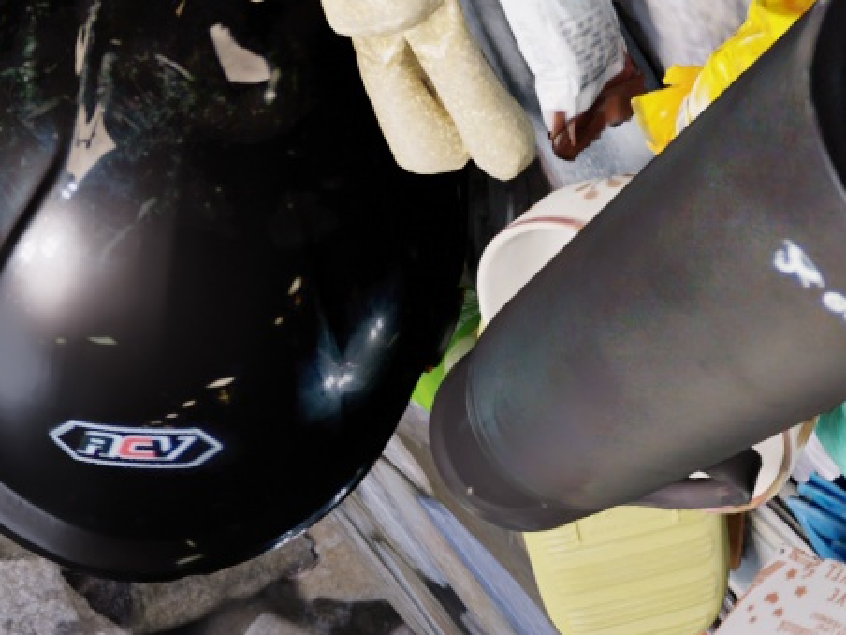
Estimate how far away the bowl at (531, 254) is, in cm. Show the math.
Endpoints: (524, 210), (750, 510)
Real span ≈ 11.5 cm
Apparent span = √((750 − 524)² + (510 − 210)²) = 376 px
Focal length ≈ 1720 px
Depth = focal length × real span ÷ apparent span = 1720 × 11.5 ÷ 376 = 52.6 cm
